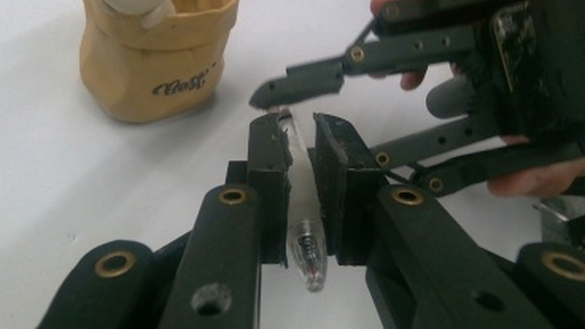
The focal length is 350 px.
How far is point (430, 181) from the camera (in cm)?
14.2
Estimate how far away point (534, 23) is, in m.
0.127
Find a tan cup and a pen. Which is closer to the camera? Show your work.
Tan cup: at (151, 70), depth ≈ 17.4 cm
Pen: at (306, 239), depth ≈ 8.2 cm
Comparison: 8.2 < 17.4
Closer to the camera: pen
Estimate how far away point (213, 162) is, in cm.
20.8
